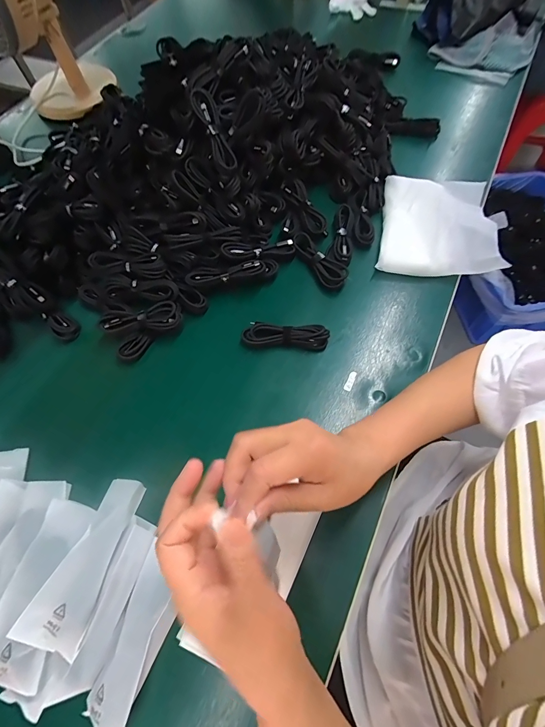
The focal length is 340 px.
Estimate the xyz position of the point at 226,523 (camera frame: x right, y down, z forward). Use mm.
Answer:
(-28, 100, 209)

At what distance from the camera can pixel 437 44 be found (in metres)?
0.78

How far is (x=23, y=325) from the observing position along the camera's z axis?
509 mm

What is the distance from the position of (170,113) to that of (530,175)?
1.57m

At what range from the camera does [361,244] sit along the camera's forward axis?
0.53 m

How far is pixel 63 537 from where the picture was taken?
35.3 centimetres

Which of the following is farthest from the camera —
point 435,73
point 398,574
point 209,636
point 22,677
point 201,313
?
point 435,73

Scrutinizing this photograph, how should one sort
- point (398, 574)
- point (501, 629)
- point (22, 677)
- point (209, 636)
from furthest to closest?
point (398, 574), point (22, 677), point (501, 629), point (209, 636)

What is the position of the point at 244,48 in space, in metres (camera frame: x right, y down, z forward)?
(-0.040, -0.449, 0.479)

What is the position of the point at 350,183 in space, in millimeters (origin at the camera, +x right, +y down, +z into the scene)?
(131, -303, 565)

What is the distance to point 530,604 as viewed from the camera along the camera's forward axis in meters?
0.21

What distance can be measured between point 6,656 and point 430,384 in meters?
0.47

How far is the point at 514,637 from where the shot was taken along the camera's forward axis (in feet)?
0.70

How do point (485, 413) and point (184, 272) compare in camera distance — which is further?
point (184, 272)

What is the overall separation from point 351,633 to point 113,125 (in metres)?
0.85

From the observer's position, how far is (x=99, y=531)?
0.35m

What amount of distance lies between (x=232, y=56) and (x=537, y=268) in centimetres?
128.3

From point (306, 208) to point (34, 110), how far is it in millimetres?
685

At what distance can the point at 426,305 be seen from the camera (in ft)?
1.57

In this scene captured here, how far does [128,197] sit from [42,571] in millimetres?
494

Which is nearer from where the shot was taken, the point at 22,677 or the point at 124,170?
the point at 22,677

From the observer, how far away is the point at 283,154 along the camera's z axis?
1.751 ft

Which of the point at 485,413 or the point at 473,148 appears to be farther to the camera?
the point at 473,148
